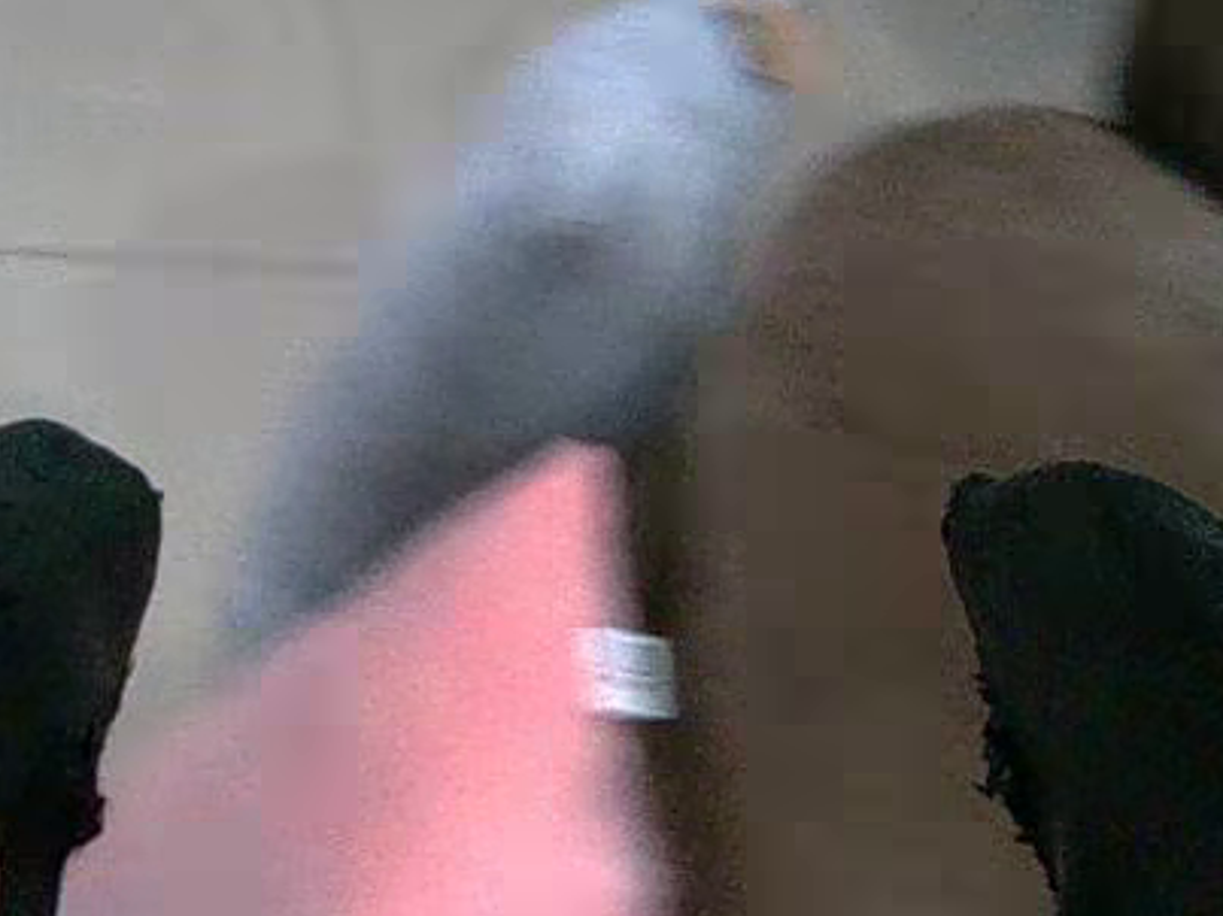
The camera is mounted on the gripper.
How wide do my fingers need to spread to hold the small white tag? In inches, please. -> 1.0
